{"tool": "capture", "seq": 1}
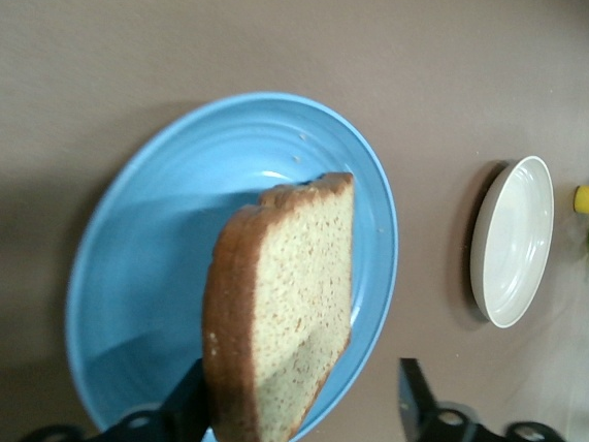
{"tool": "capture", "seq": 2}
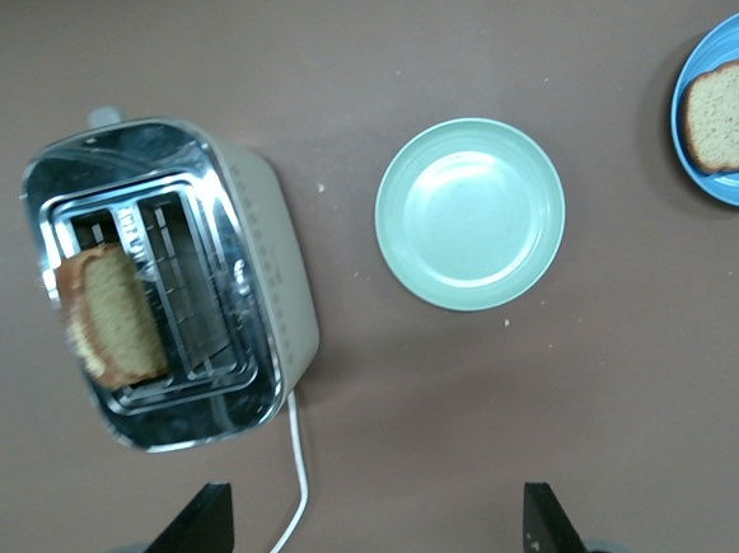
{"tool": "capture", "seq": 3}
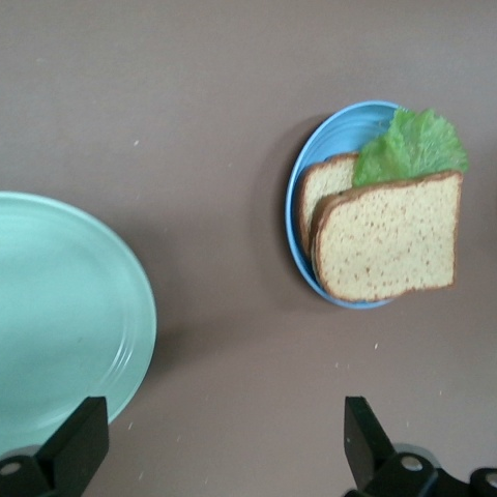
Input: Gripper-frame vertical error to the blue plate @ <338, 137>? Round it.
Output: 0.15 m up.
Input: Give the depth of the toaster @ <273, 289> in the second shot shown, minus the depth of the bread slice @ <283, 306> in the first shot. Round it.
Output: 0.27 m.
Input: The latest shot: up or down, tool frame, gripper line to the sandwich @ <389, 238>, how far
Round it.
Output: 0.06 m up.
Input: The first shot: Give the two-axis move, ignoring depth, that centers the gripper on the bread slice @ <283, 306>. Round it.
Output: 0.01 m left / 0.04 m up.
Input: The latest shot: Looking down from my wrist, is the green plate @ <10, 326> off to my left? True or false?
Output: True.
